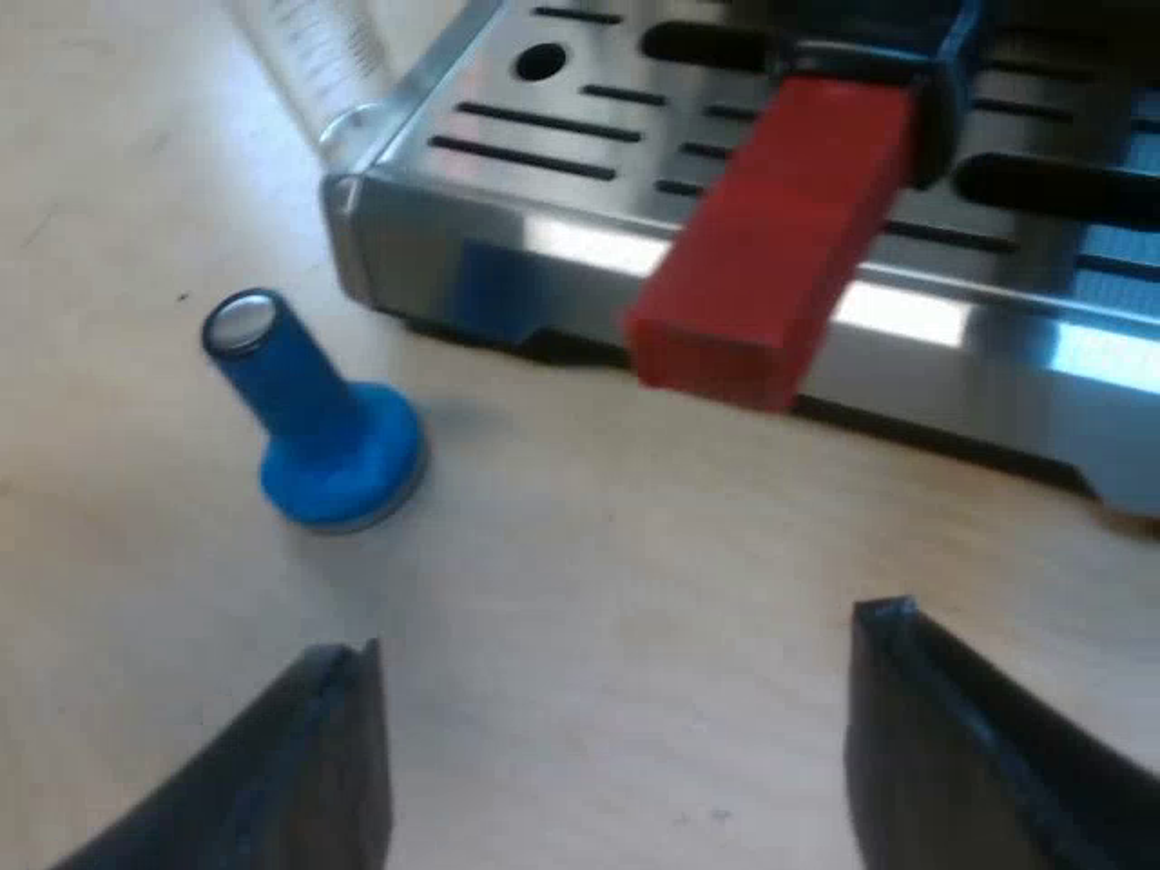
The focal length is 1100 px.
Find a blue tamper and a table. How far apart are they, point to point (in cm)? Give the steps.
Blue tamper: at (319, 435), depth: about 31.6 cm
Table: at (599, 599), depth: about 30.1 cm
Difference in the image plane: about 9.1 cm
Depth difference = 31.6 - 30.1 = 1.5 cm
Distance = sqrt(difference in the image plane^2 + depth difference^2) = sqrt(9.1^2 + 1.5^2) = 9.2 cm
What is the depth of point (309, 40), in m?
0.387
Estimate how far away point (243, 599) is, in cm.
33.0
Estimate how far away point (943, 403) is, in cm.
27.0
